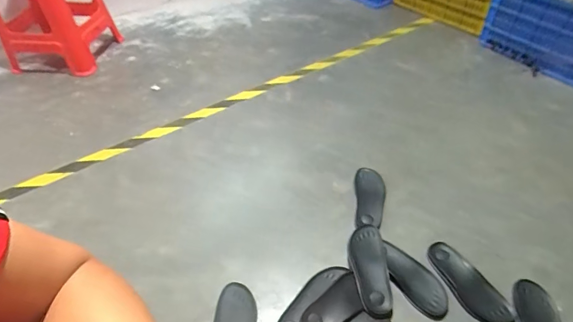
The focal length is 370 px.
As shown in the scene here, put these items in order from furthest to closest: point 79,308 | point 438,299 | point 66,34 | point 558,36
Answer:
point 66,34 → point 558,36 → point 438,299 → point 79,308

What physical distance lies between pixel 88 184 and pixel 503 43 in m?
1.630

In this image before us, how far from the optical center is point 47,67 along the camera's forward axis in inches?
63.93

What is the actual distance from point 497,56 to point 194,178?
1315mm

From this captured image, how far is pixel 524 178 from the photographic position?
1.050 metres

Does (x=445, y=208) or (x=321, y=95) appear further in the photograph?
(x=321, y=95)

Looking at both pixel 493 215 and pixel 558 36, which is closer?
pixel 493 215

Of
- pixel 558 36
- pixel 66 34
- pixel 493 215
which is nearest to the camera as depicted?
pixel 493 215

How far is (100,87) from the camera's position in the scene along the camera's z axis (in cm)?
151.3

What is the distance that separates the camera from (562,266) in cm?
89.8

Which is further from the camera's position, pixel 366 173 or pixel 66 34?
pixel 66 34

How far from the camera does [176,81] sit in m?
1.584

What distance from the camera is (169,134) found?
4.262ft

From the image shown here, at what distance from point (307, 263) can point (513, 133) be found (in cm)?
76.9

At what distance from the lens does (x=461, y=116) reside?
4.256 ft

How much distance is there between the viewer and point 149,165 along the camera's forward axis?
120.6 centimetres

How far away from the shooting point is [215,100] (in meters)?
1.457

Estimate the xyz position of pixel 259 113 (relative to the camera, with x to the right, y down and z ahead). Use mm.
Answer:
(-95, -167, 1334)

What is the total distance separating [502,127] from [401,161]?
1.146 feet

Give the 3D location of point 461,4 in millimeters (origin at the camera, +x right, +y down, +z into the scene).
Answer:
(808, -721, 1690)

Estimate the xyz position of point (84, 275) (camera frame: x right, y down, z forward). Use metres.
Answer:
(-0.163, 0.093, 0.313)

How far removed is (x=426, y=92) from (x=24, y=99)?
1.544 m

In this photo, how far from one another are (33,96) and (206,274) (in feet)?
3.569
